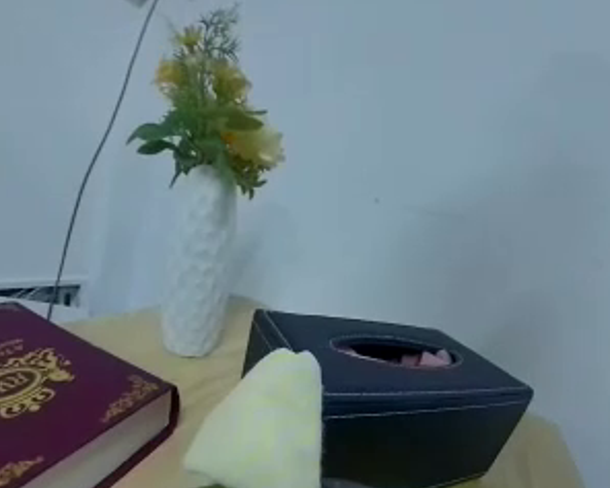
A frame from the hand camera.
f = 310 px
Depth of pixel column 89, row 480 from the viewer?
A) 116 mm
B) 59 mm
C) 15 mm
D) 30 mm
A
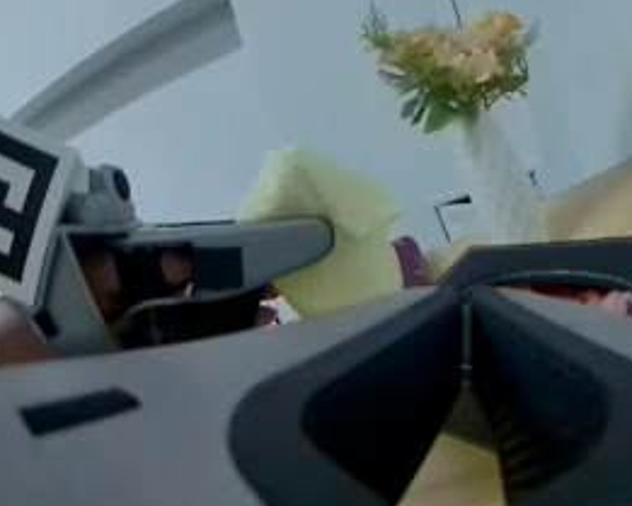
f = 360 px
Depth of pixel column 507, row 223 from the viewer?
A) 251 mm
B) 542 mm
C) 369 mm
C
